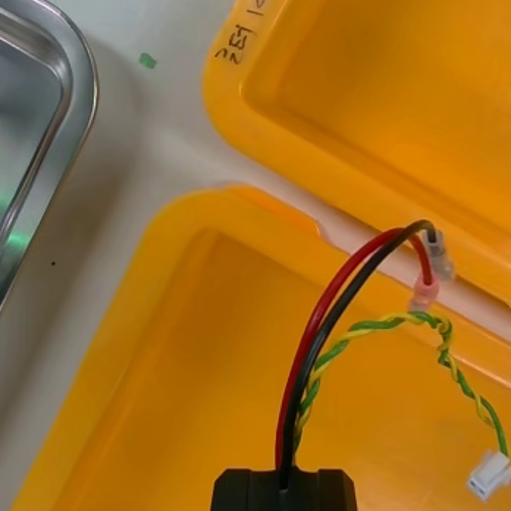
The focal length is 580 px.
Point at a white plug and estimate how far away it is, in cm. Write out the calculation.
Position in the image: (489, 479)
Edge pixels: (473, 493), (508, 458)
Span in the image = sqrt((508 - 473)**2 + (493 - 458)**2) = 49 px
Real span ~ 2.6 cm
Depth = focal length * real span / span in the image = 580 * 2.6 / 49 = 30.8 cm
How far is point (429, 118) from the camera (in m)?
0.26
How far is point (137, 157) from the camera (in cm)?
27.8
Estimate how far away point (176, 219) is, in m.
0.21
